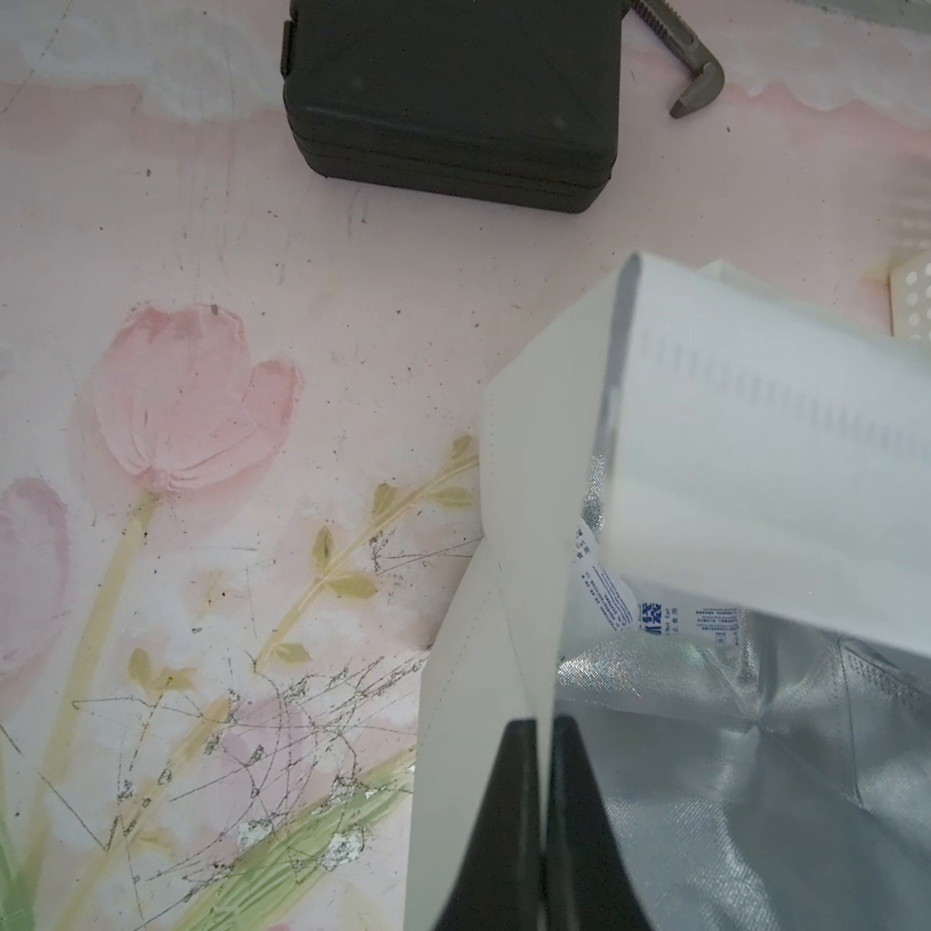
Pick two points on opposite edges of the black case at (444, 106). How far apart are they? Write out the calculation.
Real span ≈ 18.3 cm
Edge pixels: (285, 106), (617, 106)
Span in the image = 617 - 285 = 332 px
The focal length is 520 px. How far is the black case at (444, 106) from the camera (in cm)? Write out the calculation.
Depth = focal length × real span / span in the image = 520 × 18.3 / 332 = 28.7 cm
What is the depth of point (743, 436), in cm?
6.7
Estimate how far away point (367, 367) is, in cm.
33.2
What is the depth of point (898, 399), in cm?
7.3
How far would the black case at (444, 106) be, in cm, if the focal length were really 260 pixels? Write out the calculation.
Depth = focal length × real span / span in the image = 260 × 18.3 / 332 = 14.3 cm
